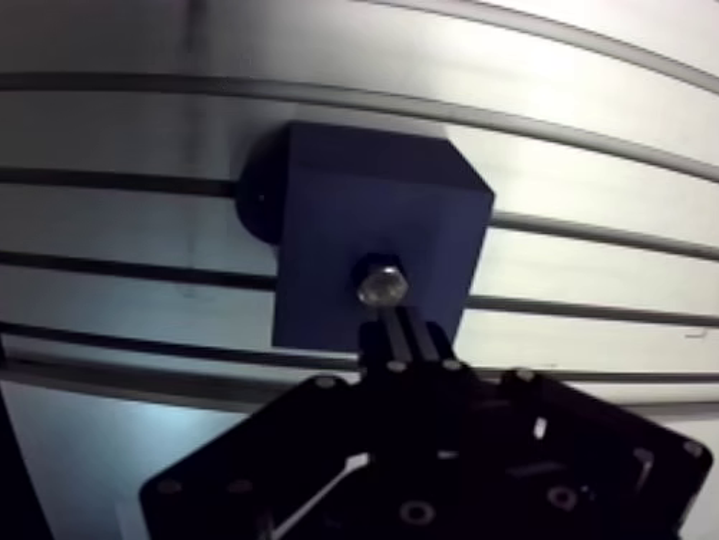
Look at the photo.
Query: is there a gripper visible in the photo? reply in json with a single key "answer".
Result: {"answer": "yes"}
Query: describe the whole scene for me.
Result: a dark blue, box-shaped object sits on a silvery surface crossed by long grooves, with a rounded dark part sticking out on its left. a black gripper with several visible fasteners comes in from the bottom, its tips close to a shiny round metal piece on the front of the box. the light is bright on the right and dimmer on the left.
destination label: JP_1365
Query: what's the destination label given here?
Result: JP_1365
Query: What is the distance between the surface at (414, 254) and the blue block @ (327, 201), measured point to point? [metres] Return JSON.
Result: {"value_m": 0.038}
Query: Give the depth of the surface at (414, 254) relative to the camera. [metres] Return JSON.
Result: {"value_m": 0.202}
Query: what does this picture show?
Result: a black gripper reaching toward a dark blue block with a shiny metal piece on its front, on a grooved metallic surface.
